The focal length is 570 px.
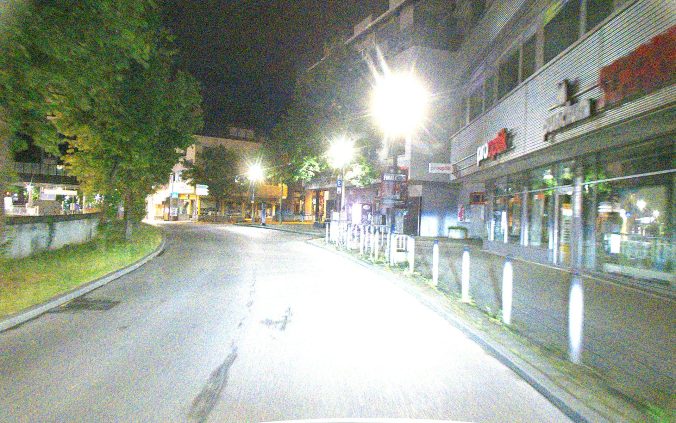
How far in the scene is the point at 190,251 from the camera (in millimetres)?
20914

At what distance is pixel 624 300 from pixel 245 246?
17.1 m

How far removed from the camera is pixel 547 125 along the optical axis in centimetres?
1328

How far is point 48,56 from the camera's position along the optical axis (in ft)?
28.7

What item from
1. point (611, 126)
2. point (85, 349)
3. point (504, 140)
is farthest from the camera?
point (504, 140)

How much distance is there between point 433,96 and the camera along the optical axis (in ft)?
114

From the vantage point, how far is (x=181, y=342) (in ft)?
22.3

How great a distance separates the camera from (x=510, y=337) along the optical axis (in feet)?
22.3

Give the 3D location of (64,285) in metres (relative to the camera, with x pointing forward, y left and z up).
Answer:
(10.45, 5.13, -1.35)

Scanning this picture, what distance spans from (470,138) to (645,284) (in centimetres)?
1133

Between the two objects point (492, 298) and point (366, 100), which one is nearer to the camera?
point (492, 298)

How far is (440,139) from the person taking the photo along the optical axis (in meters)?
34.9

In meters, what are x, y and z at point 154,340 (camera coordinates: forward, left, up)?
(6.86, 2.28, -1.52)

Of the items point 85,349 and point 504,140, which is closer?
point 85,349

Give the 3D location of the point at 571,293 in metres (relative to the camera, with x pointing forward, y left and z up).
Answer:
(10.67, -4.27, -1.53)

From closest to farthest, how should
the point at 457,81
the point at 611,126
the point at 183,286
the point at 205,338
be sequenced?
the point at 205,338
the point at 611,126
the point at 183,286
the point at 457,81

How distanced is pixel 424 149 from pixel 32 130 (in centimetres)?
2558

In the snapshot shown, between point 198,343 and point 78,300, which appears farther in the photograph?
point 78,300

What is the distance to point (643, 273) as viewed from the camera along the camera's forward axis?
485 inches

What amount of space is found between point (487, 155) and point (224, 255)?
9.43 metres

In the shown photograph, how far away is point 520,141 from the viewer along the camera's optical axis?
15.9 m

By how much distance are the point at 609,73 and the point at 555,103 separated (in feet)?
10.4

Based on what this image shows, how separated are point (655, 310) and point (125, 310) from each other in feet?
27.1
